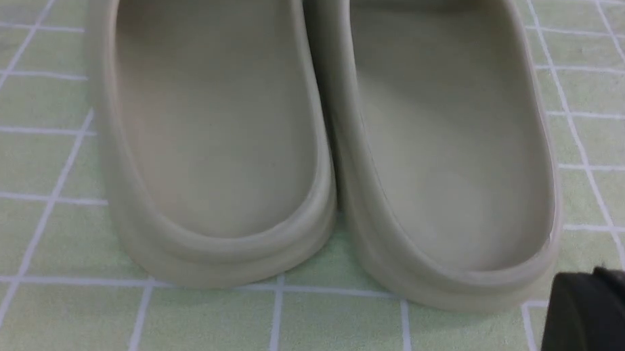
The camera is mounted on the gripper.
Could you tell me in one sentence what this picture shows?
A pair of beige slide-style shoes sits side by side on a green mat marked with a pale grid, with part of a black gripper at the lower right.
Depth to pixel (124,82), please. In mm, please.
Close to 276 mm.
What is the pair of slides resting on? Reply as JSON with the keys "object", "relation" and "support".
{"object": "pair of slides", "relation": "on", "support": "green mat with white grid lines"}
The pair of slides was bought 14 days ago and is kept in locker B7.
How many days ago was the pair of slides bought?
The pair of slides was bought 14 days ago.
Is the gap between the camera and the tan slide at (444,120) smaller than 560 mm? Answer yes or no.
yes
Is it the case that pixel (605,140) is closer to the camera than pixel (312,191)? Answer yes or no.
no
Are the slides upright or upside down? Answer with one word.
Upright
